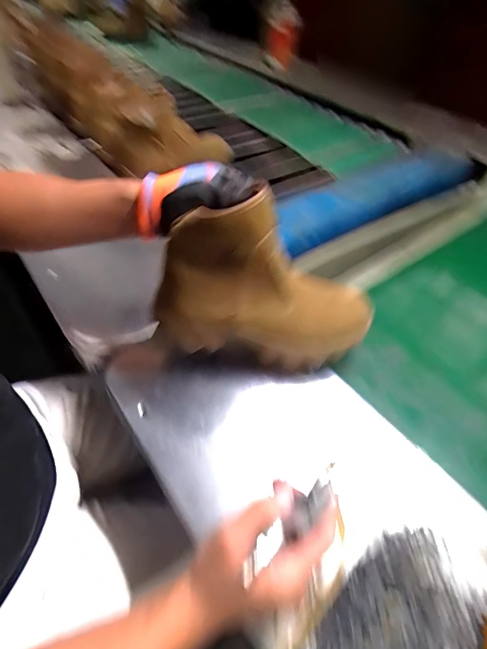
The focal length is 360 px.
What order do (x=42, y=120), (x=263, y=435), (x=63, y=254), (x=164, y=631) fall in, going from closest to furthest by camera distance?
(x=164, y=631)
(x=263, y=435)
(x=63, y=254)
(x=42, y=120)

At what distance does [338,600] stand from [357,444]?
167 mm

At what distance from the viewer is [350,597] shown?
288mm

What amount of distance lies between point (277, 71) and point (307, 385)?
1.653m

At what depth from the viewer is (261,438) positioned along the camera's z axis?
450 millimetres

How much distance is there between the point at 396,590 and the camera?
290mm

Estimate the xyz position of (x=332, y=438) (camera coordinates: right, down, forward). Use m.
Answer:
(0.108, 0.138, 0.433)

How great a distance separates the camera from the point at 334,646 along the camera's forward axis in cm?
26.9

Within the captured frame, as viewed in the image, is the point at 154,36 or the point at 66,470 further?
the point at 154,36

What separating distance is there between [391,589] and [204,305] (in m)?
0.305

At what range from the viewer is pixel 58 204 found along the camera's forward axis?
0.402 m

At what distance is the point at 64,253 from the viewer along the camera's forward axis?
56.3 cm

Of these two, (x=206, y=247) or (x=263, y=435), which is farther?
(x=263, y=435)

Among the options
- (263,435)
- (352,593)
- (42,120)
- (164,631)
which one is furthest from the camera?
(42,120)

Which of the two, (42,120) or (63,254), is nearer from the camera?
(63,254)

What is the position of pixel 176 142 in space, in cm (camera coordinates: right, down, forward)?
(-16.0, -43.3, 84.6)

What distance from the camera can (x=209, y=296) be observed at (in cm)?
38.4

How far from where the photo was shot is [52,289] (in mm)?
550

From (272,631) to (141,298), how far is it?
41.6 cm

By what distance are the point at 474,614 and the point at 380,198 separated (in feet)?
3.199

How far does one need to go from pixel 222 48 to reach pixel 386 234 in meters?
1.739

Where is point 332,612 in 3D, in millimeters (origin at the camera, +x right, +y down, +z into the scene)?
(71, 230, 283)

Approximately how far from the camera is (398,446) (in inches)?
15.82
